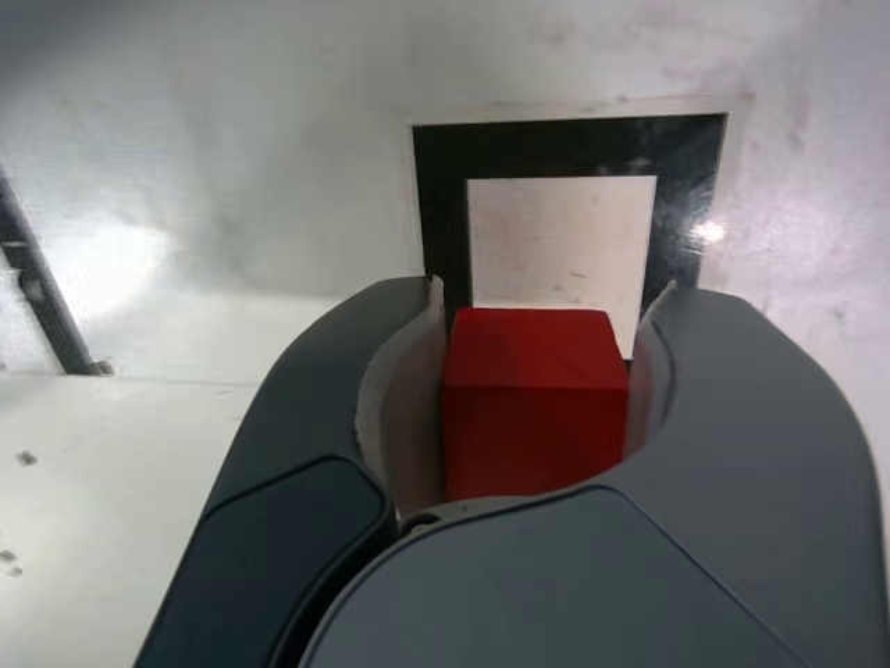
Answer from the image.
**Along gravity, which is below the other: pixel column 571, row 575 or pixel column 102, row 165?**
pixel column 102, row 165

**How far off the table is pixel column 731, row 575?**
14.7 cm

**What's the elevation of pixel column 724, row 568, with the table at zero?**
14.6 cm

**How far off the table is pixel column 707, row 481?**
13.5 cm

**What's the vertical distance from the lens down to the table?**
18.5 cm

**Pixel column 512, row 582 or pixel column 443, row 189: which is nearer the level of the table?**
pixel column 443, row 189

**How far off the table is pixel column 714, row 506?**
13.9 cm

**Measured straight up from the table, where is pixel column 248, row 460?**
13.5 cm

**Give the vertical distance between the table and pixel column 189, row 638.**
15.8 cm

